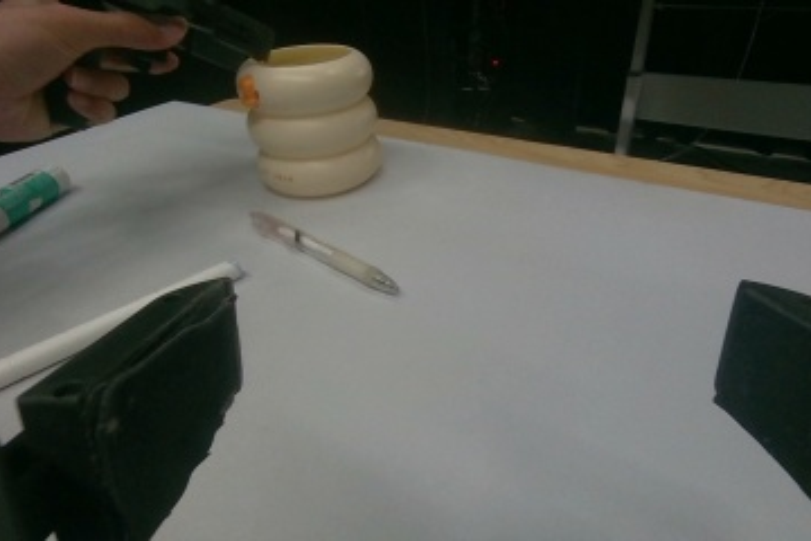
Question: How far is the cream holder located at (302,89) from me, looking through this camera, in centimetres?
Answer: About 33.7 centimetres

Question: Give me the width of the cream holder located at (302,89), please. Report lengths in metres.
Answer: About 0.094 metres

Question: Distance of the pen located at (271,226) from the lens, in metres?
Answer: About 0.341 metres

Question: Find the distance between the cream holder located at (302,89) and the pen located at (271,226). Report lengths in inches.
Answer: About 3.8 inches

